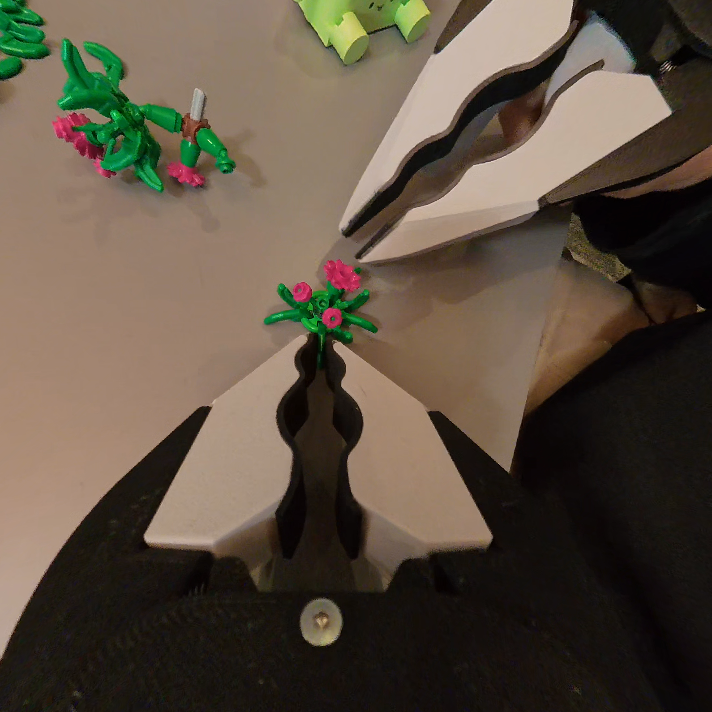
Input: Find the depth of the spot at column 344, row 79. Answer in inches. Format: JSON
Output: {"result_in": 7.9}
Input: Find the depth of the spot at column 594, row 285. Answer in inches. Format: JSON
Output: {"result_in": 11.5}
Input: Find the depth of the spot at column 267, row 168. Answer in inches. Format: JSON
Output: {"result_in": 6.7}
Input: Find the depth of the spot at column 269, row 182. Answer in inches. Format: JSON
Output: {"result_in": 6.6}
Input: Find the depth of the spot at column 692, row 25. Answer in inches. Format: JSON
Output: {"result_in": 4.5}
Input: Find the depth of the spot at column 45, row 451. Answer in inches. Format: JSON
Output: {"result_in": 4.3}
